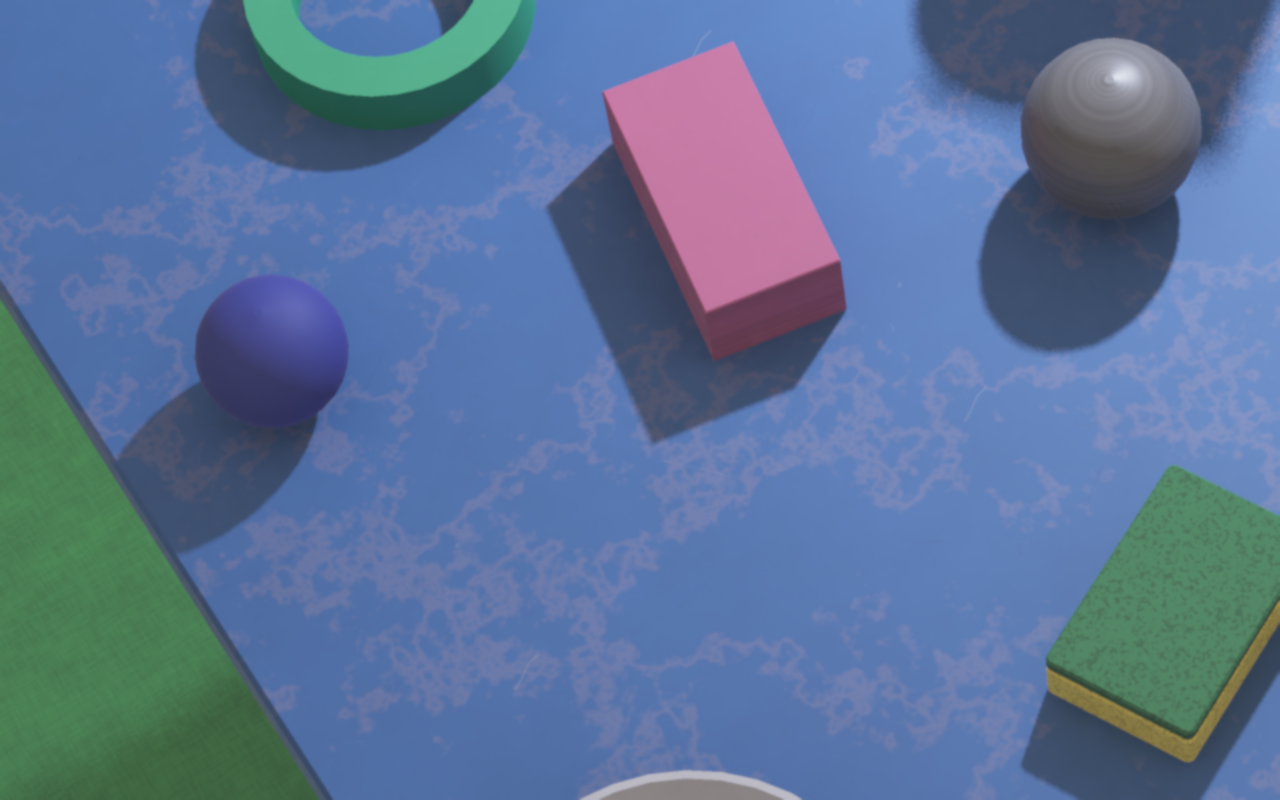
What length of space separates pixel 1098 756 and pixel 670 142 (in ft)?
0.935

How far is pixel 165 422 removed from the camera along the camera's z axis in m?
1.671

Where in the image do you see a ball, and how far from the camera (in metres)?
(271, 351), 1.619 metres

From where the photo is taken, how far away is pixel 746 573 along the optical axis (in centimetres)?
161.3

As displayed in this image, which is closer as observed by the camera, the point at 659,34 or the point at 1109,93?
the point at 1109,93

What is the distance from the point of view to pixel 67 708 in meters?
2.442

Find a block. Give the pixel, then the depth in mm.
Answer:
(725, 201), 1649 mm

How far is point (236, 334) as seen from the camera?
1622 mm

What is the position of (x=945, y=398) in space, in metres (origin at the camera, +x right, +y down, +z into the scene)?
(0.112, -0.001, 1.640)

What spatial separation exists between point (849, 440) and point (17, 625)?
0.942 meters

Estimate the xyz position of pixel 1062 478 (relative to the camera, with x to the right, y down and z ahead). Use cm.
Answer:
(15.3, 2.8, 161.9)

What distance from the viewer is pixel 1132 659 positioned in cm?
155.2

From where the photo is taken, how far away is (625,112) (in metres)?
1.673

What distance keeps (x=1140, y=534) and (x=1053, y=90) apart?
6.74 inches

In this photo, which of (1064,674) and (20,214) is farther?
(20,214)

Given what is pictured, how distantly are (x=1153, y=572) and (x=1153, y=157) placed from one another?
15.8 centimetres

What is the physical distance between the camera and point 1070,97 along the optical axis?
1.623m

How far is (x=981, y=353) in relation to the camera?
1648 millimetres
